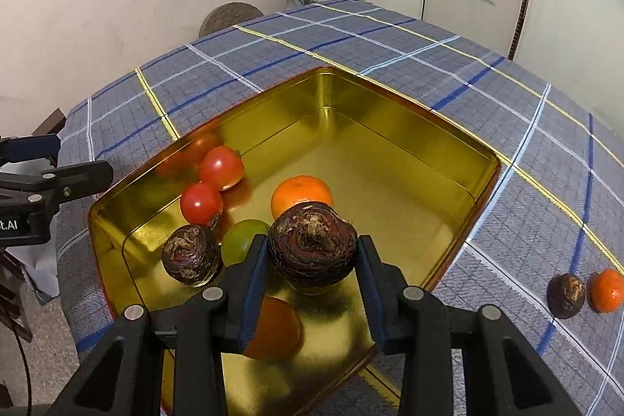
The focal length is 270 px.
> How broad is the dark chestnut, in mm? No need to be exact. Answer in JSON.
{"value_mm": 34}
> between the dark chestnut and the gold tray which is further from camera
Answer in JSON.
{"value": "gold tray"}
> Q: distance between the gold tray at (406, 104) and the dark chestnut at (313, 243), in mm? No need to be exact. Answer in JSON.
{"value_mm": 146}
